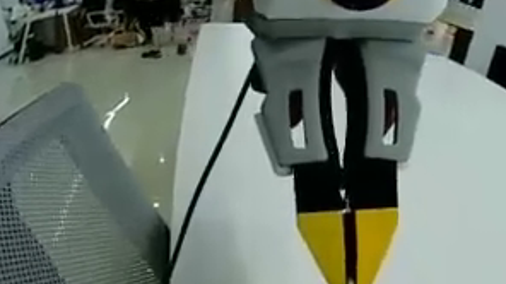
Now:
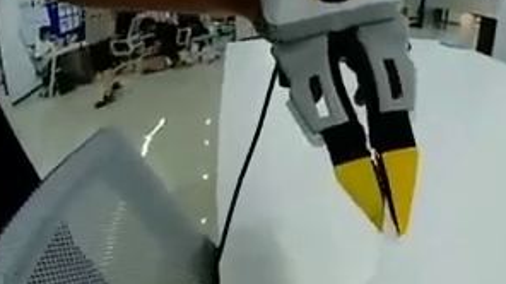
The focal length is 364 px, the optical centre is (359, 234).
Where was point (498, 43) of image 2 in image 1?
[471, 54]
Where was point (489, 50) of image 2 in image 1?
[462, 59]
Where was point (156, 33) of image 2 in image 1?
[129, 10]
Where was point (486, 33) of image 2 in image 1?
[460, 43]
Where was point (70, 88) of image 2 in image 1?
[41, 56]
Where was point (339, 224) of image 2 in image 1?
hidden
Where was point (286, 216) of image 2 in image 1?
[248, 201]
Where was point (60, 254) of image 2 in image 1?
[0, 218]
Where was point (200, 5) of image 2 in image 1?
out of view
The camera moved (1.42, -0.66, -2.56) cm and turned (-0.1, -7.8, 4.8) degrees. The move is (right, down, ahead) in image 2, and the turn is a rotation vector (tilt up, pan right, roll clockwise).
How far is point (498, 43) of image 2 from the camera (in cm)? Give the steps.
Match in image 1: (471, 54)
Lens distortion: too large to triangulate
Depth ≈ 281.1 cm
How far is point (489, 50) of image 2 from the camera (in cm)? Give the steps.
Match in image 1: (462, 59)
Lens distortion: too large to triangulate
Depth ≈ 302.7 cm
